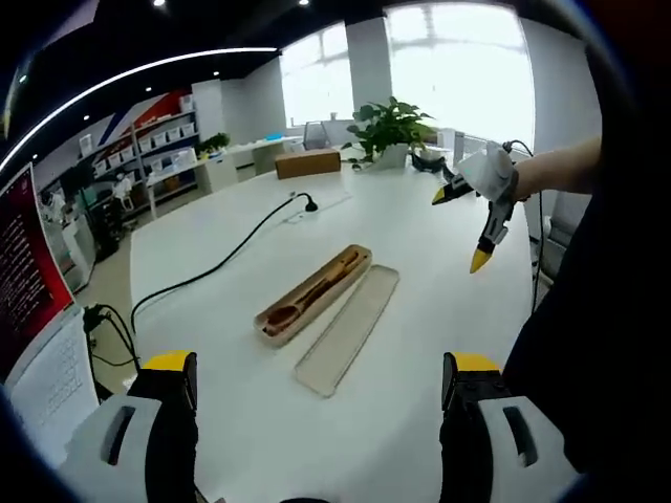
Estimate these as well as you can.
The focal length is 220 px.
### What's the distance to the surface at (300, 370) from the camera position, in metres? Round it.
I'd estimate 0.24 metres.

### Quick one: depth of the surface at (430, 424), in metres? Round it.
0.16 metres or so.

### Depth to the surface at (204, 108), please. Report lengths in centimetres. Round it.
Estimated at 328 centimetres.

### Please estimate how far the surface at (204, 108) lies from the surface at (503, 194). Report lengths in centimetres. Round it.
Roughly 505 centimetres.

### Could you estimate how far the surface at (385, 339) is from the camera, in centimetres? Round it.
Somewhere near 27 centimetres.

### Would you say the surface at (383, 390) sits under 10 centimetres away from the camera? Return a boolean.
false

